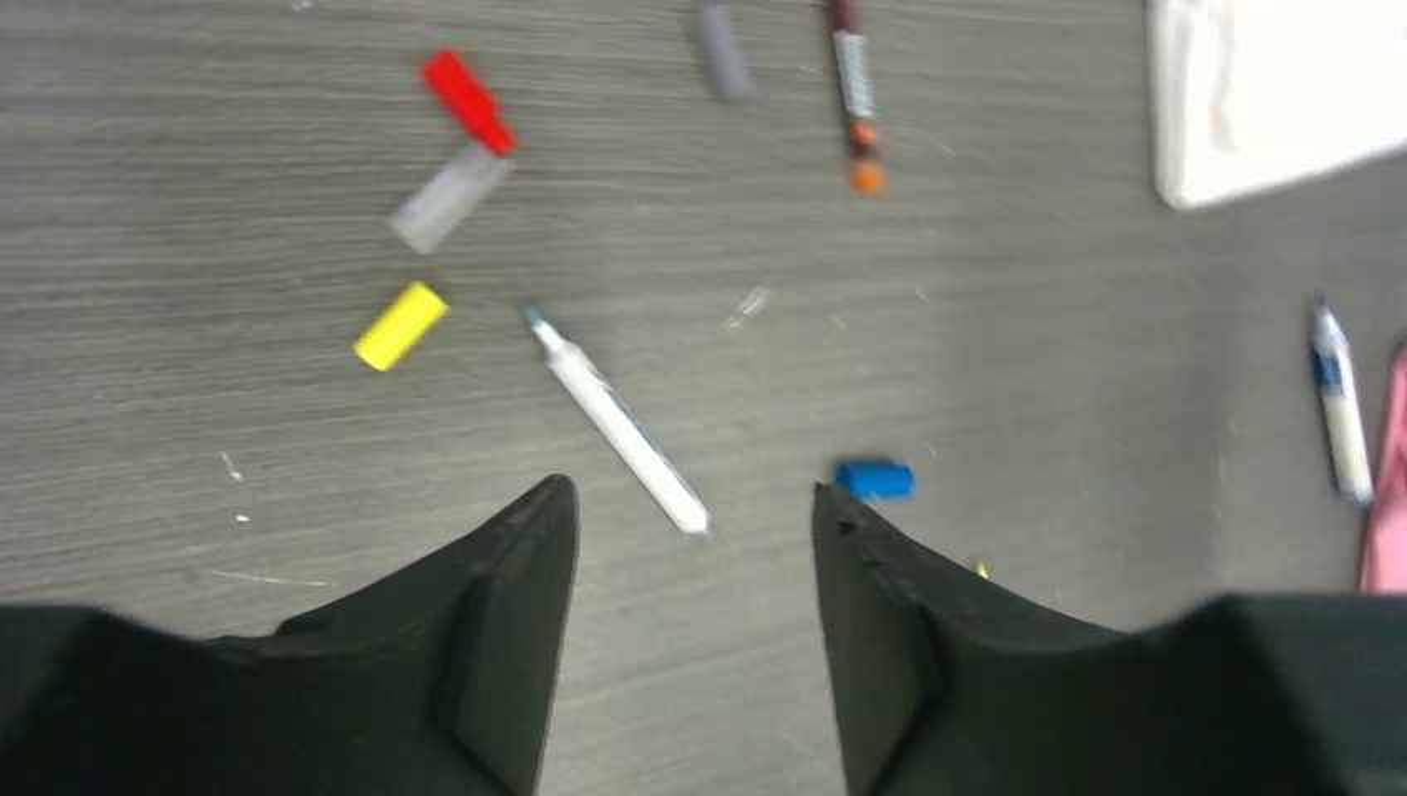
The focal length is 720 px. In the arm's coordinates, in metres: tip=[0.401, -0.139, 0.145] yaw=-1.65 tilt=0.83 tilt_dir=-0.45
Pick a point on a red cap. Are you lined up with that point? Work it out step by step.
Red cap: pixel (467, 95)
Spot straight below the gripper: (572, 415)
Offset right in the image ≈ -0.035 m
Offset up in the image ≈ 0.106 m
Image right, in the arm's axes = (cos(yaw), sin(yaw)) = (cos(-1.65), sin(-1.65)) = (-0.079, -0.997)
Image up, in the arm's axes = (-sin(yaw), cos(yaw)) = (0.997, -0.079)
Move = offset right × image right + offset up × image up = -0.035 × (-0.079, -0.997) + 0.106 × (0.997, -0.079) = (0.108, 0.027) m
New position = tip + move = (0.401, -0.139) + (0.108, 0.027) = (0.509, -0.112) m
Distance to move = √(0.108² + 0.027²) = 0.111 m
Lined up (within 0.02 m)? 0.111 ≥ 0.02, so no
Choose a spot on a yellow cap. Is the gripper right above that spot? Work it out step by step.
Yellow cap: pixel (407, 319)
Spot straight below the gripper: (572, 415)
Offset right in the image ≈ -0.055 m
Offset up in the image ≈ 0.036 m
Image right, in the arm's axes = (cos(yaw), sin(yaw)) = (cos(-1.65), sin(-1.65)) = (-0.079, -0.997)
Image up, in the arm's axes = (-sin(yaw), cos(yaw)) = (0.997, -0.079)
Move = offset right × image right + offset up × image up = -0.055 × (-0.079, -0.997) + 0.036 × (0.997, -0.079) = (0.040, 0.052) m
New position = tip + move = (0.401, -0.139) + (0.040, 0.052) = (0.441, -0.087) m
Distance to move = √(0.040² + 0.052²) = 0.066 m
Lined up (within 0.02 m)? 0.066 ≥ 0.02, so no
